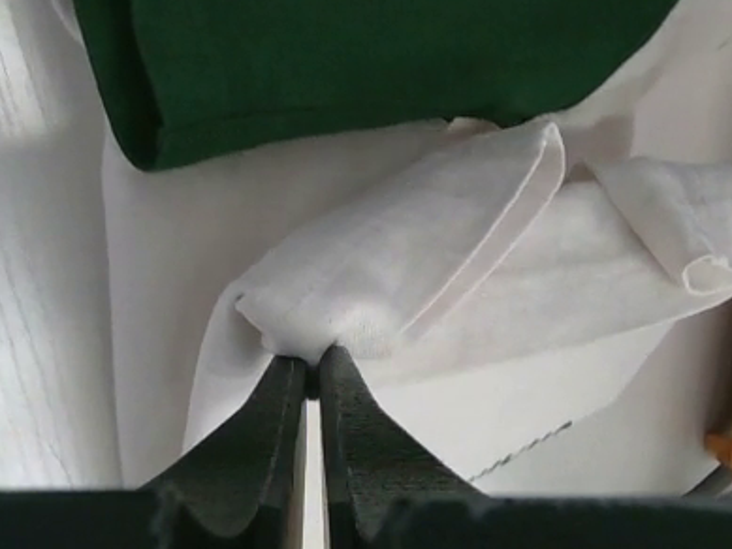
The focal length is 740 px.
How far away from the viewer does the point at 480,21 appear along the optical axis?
23.7 cm

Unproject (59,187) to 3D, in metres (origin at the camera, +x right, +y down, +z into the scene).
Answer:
(-0.078, -0.022, 0.182)

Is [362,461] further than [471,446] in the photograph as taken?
No

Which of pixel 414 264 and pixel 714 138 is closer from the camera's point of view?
pixel 414 264

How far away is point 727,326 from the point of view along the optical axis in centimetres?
49.2

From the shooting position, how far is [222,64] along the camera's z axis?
18.7 cm

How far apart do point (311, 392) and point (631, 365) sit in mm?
312

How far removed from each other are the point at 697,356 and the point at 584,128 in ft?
0.753

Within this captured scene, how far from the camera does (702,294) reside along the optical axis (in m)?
0.251

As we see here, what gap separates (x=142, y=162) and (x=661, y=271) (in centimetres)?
16.6

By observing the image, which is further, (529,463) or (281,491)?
(529,463)

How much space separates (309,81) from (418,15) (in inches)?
1.70

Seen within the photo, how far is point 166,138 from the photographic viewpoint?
185 mm

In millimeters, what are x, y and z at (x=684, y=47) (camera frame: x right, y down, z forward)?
(145, -104, 347)

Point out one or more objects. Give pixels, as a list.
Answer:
- white cloth (559, 220)

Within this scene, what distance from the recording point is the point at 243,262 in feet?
0.741

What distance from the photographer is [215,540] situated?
4.1 centimetres

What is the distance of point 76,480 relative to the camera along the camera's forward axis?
0.714 ft
